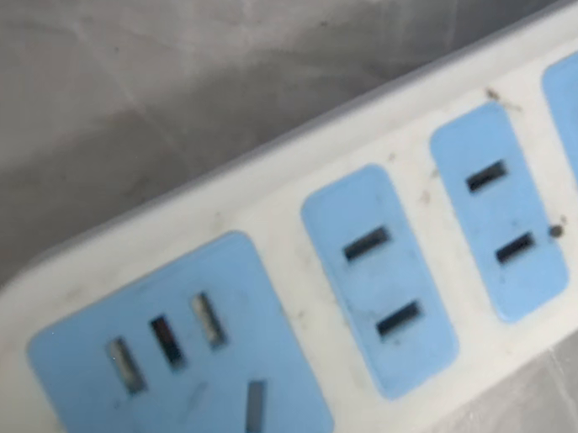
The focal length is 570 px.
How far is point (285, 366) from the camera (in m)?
0.087
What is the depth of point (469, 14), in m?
0.128
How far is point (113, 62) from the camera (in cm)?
10.7
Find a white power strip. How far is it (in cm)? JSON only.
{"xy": [244, 339], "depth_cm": 8.5}
